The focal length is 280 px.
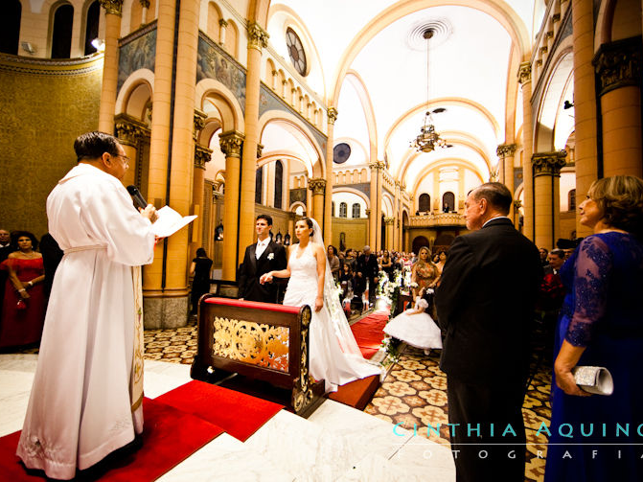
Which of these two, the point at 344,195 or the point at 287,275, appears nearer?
the point at 287,275

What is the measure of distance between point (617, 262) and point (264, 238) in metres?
3.39

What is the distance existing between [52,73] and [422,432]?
464 inches

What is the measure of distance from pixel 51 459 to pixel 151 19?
331 inches

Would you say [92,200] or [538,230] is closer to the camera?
[92,200]

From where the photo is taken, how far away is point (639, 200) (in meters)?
1.33

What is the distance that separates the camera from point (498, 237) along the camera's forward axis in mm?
1348

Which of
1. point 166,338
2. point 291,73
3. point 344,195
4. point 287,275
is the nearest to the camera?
point 287,275

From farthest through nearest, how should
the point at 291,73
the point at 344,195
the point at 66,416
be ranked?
the point at 344,195 → the point at 291,73 → the point at 66,416

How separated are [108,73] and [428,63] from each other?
14.1 metres

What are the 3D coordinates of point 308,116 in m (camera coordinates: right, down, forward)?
(-0.52, -4.89, 10.94)

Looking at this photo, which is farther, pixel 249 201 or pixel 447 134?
pixel 447 134

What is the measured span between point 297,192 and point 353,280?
1359 centimetres

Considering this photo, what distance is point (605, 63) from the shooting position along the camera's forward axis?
3638mm

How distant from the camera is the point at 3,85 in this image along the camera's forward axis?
7409 millimetres

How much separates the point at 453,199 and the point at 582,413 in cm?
3269

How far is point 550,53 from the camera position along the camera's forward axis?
6.19m

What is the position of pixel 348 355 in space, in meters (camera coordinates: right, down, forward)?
(0.36, 1.53, 3.73)

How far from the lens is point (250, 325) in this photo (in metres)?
2.85

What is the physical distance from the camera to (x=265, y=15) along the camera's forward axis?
26.3 feet

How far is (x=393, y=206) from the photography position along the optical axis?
79.5ft

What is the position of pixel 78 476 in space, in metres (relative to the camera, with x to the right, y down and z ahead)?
(-1.24, 1.20, 1.43)

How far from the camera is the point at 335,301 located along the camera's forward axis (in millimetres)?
3815
